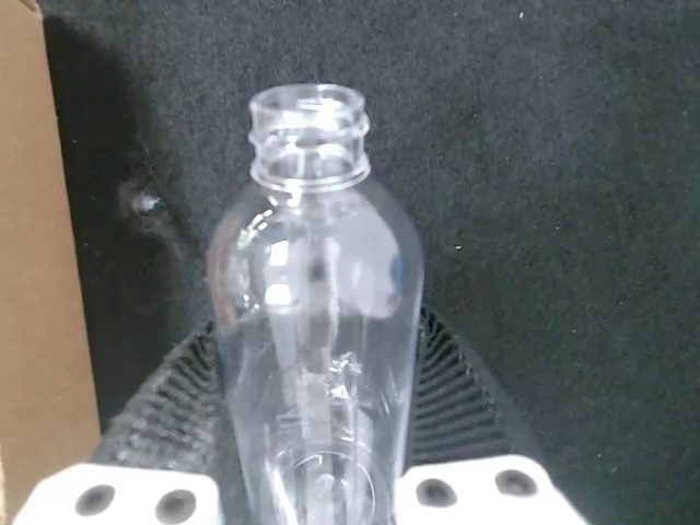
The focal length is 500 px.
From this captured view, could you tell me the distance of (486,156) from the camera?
16.3cm

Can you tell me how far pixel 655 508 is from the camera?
161 millimetres

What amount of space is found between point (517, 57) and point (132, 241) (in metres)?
0.141

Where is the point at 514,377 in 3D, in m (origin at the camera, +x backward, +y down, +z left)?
(-0.162, 0.039, -0.056)

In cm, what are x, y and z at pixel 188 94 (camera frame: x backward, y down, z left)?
(-16.5, -5.4, 5.2)

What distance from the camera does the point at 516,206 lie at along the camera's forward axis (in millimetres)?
163

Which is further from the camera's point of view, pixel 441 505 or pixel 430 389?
pixel 430 389

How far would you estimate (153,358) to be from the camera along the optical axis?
0.542 ft

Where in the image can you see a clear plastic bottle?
(317, 296)

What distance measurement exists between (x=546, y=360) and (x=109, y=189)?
0.155 meters

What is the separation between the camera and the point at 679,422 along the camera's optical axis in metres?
0.161

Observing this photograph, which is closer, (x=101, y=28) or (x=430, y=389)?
(x=430, y=389)

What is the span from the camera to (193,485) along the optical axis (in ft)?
0.252

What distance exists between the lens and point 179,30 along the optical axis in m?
0.165

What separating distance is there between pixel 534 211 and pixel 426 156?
0.040 m

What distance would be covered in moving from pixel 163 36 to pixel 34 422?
12.3 cm

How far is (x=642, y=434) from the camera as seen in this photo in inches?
6.35
